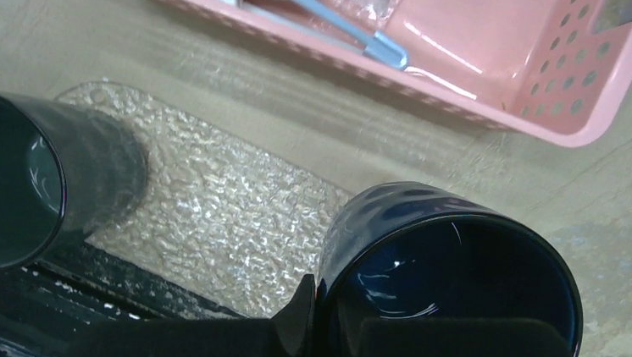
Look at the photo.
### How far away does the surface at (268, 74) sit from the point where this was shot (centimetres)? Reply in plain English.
25.6 cm or so.

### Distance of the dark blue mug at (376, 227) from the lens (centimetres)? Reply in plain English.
It's about 11.6 cm away.

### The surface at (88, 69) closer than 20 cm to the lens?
no

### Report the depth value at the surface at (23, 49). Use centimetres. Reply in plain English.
The camera is 26.5 cm from the surface at (23, 49).

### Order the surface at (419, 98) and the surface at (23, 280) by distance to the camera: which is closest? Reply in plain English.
The surface at (419, 98) is closest.

